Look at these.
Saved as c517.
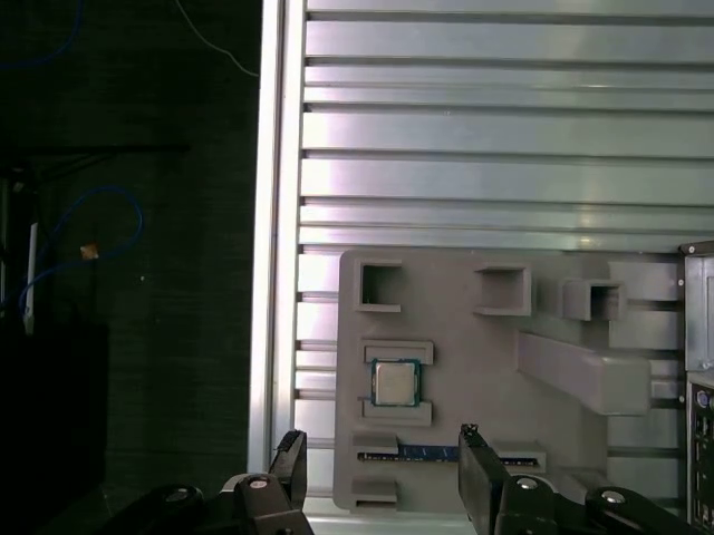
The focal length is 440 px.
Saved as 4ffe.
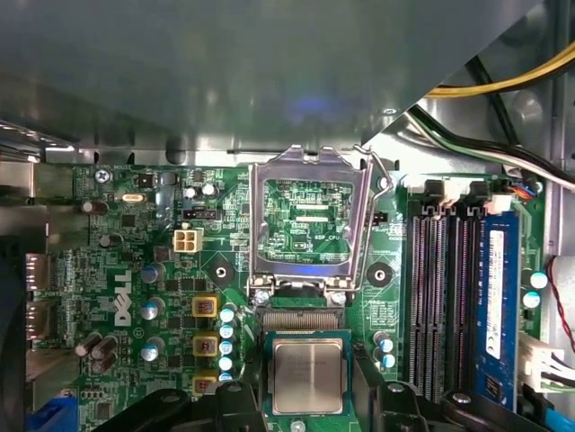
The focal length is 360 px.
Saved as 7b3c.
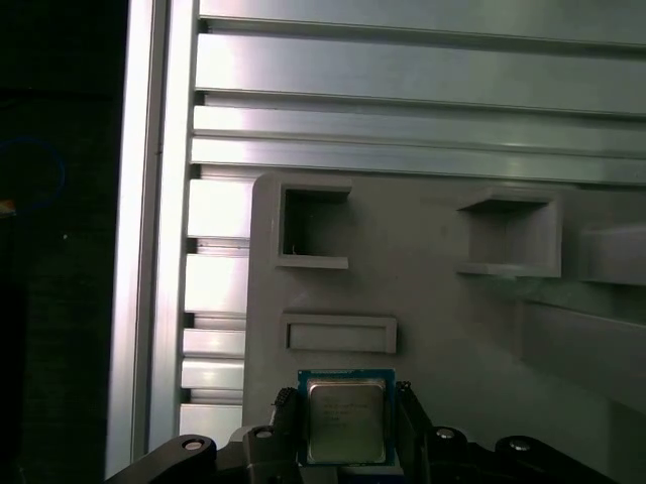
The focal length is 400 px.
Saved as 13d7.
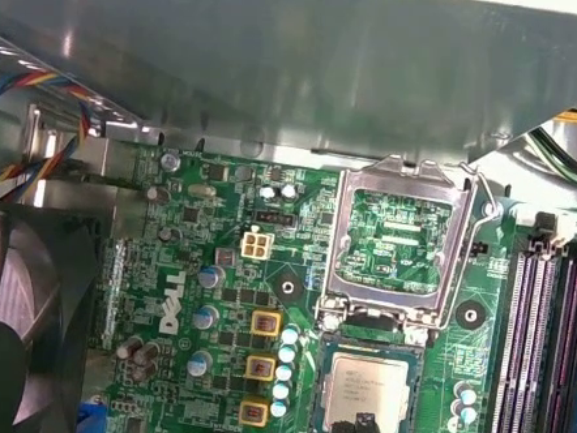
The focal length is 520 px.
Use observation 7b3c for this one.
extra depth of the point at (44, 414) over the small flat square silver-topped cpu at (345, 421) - 35 inches.
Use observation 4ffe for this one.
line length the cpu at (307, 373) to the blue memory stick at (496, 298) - 3 inches.
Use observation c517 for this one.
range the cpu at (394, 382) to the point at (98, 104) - 52 inches.
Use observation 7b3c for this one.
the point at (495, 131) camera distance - 9 inches.
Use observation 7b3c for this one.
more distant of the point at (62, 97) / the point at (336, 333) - The point at (62, 97).
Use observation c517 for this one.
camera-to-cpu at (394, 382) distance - 13 inches.
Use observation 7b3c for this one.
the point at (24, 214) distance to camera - 41 inches.
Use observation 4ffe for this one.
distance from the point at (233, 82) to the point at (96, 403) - 7 inches.
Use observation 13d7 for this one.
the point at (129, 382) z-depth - 8 inches.
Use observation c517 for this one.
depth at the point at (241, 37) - 49 inches.
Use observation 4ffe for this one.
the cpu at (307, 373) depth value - 6 inches.
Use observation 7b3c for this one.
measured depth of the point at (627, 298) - 8 inches.
